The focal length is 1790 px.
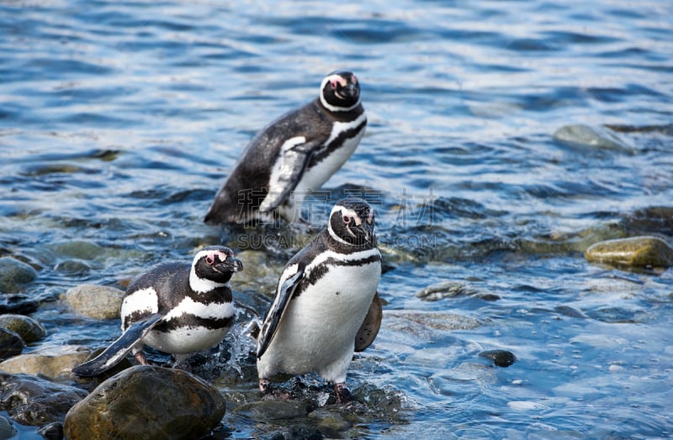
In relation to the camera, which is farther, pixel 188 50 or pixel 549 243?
pixel 188 50

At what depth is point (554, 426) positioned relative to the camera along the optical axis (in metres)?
9.47

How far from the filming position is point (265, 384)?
1051cm

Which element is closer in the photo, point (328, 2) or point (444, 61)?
point (444, 61)

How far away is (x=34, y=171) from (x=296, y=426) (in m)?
9.53

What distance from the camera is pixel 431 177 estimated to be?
19.2m

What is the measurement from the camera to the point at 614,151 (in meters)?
20.9

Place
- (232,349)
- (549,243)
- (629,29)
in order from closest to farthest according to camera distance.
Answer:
(232,349) → (549,243) → (629,29)

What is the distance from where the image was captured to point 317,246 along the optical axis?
998 centimetres

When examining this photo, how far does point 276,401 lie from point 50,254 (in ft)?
15.7

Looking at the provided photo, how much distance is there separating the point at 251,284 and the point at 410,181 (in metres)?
5.56

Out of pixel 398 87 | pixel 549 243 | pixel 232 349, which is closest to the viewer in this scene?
pixel 232 349

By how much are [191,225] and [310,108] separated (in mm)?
1534

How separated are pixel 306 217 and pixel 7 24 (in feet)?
43.1

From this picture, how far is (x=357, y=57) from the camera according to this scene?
28.3 metres

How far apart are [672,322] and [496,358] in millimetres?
1794

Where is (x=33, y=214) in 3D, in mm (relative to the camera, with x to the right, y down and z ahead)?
(-2728, -45, 16094)

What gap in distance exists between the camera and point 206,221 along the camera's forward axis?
16344 millimetres

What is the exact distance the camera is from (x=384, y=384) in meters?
10.6

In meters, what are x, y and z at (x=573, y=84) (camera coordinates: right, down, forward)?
(3.44, -1.97, 26.02)

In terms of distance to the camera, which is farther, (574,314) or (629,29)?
(629,29)

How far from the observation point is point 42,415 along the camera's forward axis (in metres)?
9.12

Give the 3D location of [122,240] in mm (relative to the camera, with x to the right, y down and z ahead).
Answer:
(-1834, 173, 15328)
